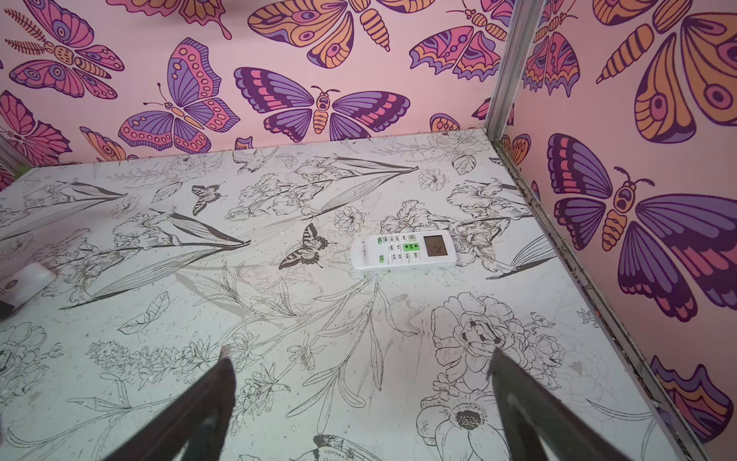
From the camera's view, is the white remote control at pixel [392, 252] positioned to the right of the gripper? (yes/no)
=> Yes.
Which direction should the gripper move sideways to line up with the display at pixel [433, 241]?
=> right
